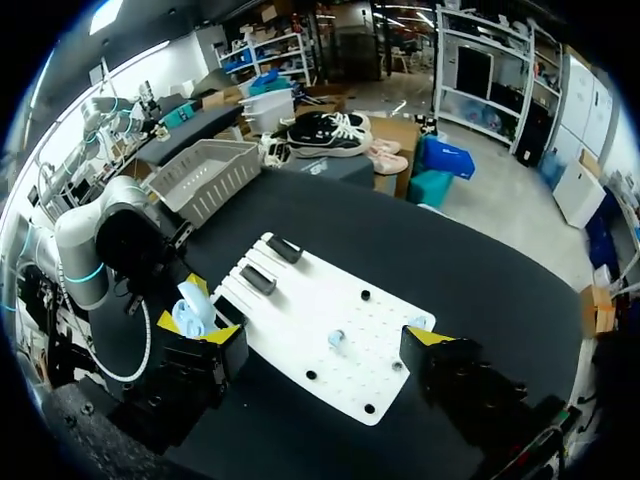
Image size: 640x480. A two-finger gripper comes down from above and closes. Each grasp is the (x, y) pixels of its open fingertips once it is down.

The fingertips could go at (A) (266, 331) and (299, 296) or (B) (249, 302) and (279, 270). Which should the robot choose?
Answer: B

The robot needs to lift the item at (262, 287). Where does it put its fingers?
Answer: [[253, 296], [270, 272]]

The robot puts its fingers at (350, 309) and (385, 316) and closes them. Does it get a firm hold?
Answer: No

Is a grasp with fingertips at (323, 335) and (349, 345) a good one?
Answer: Yes

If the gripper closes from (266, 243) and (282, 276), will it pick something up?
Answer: No

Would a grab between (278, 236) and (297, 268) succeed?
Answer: Yes

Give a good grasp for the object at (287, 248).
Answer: [[277, 263], [294, 242]]

